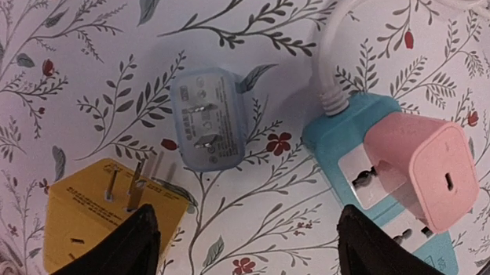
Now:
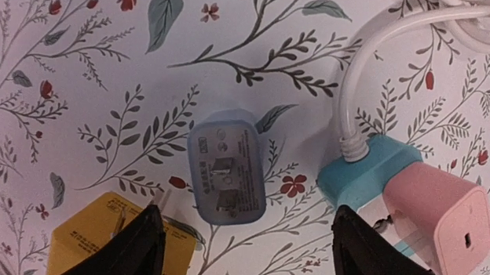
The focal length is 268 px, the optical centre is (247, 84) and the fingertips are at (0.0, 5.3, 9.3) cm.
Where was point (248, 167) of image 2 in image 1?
[225, 112]
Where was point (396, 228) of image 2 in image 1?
[381, 181]
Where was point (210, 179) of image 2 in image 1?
[192, 125]
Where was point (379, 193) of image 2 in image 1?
[360, 142]
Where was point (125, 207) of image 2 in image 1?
[120, 171]
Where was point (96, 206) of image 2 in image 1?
[93, 169]
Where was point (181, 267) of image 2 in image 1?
[170, 225]
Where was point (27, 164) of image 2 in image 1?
[30, 141]
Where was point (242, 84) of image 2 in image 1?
[225, 47]
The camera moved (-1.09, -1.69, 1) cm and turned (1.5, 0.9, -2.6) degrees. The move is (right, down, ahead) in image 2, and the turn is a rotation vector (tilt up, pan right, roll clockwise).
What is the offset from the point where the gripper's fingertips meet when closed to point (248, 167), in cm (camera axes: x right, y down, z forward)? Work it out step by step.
Match in image 1: (225, 112)
Lens distortion: small
Corrected for the turn = (225, 112) rotated by (-1.5, -0.9, 2.6) degrees = (219, 118)
Parallax in y = 118 − 167 = -49 px
Pixels from centre = 118 − 84 = 34 px
Depth = (focal length × move down − pixels from centre × move ahead) / parallax = (268 × (-1.69) − 34 × 1) / (-49) = (-452.92 − 34) / (-49) = -486.92 / (-49) = 9.9 cm
Right of the camera = (x − centre x) × depth / focal length = (248 − 247) × 9.9 / 268 = 0.0 cm
Down from the camera = (y − centre y) × depth / focal length = (167 − 84) × 9.9 / 268 = 3.1 cm
From the fingertips = (right, down, depth) − fingertips = (0.0, 3.1, 9.9) − (0.0, 5.3, 9.3) = (0.0, -2.2, 0.6) cm
Is that point where the fingertips would close? maybe
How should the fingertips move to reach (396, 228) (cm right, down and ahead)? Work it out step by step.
Match in image 1: (381, 181)
Lens distortion: too large to triangulate
Estimated depth ≈ 10.3 cm
Right of the camera ≈ 7.2 cm
Down from the camera ≈ 7.0 cm
From the fingertips = (right, down, depth) − fingertips = (7.2, 7.0, 10.3) − (0.0, 5.3, 9.3) = (7.2, 1.7, 1.0) cm
Is that point where the fingertips would close? no
